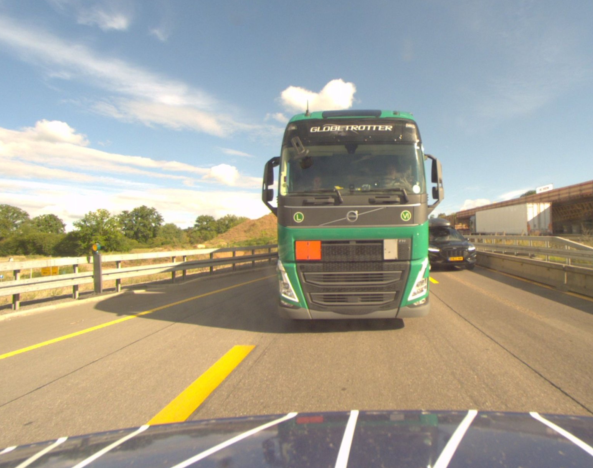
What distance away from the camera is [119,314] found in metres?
8.95

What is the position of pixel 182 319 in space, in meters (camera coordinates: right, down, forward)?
(-2.26, 1.79, 7.79)

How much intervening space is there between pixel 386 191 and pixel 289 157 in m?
2.06

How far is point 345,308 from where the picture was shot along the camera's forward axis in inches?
217

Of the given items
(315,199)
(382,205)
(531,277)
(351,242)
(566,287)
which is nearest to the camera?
(351,242)

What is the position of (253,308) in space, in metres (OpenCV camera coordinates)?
(-0.90, 1.73, 8.36)

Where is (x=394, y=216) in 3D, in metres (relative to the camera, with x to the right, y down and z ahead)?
(1.58, -0.28, 5.35)

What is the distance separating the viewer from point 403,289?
5.34m

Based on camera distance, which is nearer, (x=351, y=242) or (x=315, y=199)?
(x=351, y=242)

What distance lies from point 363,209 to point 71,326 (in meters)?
6.54

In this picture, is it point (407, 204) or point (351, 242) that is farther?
point (407, 204)

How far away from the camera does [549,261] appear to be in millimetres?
12518

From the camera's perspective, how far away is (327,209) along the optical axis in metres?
5.18

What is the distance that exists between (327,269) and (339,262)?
209 millimetres

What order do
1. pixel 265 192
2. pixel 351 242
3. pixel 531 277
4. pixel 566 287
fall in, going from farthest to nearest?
pixel 531 277
pixel 566 287
pixel 265 192
pixel 351 242

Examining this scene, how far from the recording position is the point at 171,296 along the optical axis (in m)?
11.1

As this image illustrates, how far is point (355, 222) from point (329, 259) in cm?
68

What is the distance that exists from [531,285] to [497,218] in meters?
34.5

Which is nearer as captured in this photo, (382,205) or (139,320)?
(382,205)

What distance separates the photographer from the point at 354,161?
5.58m

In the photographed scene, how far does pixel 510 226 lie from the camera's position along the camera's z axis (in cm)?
3527

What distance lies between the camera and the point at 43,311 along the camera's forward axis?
9.79 metres

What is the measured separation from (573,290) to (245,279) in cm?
1103
